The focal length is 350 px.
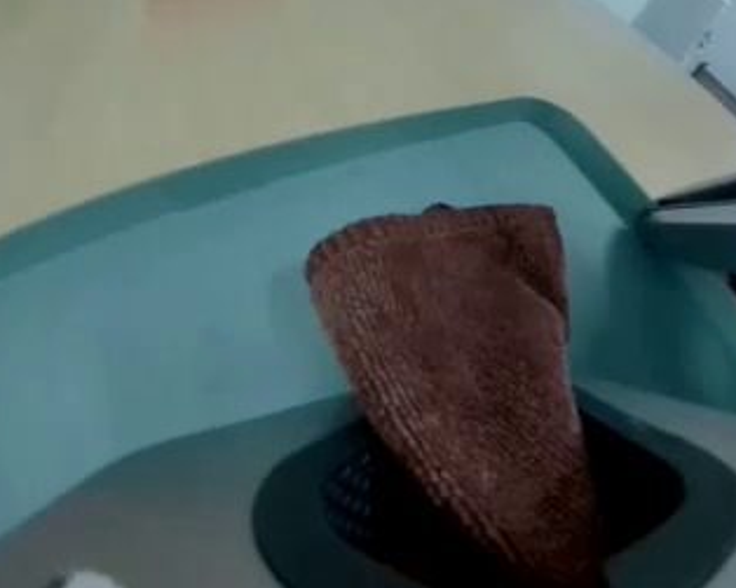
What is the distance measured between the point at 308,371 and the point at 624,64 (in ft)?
1.34

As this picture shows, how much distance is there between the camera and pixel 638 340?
0.14 meters

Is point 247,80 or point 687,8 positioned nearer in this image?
point 247,80

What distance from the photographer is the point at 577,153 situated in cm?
17.5

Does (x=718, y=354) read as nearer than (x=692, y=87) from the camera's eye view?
Yes

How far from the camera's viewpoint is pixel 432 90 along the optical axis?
195mm

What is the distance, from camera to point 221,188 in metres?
0.15

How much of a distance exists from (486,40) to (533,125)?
109 mm

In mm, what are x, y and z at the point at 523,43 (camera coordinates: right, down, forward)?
(124, -219, 236)

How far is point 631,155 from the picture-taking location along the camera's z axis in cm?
19.2

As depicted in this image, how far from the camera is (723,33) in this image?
63.39 inches

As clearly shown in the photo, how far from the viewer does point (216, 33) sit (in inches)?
7.80

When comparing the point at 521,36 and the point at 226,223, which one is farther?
the point at 521,36

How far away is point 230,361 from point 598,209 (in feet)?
0.62

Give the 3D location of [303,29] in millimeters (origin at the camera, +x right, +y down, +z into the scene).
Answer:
(-57, -174, 208)

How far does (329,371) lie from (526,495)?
3.00 inches

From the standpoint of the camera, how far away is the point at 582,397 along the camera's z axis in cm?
7.8
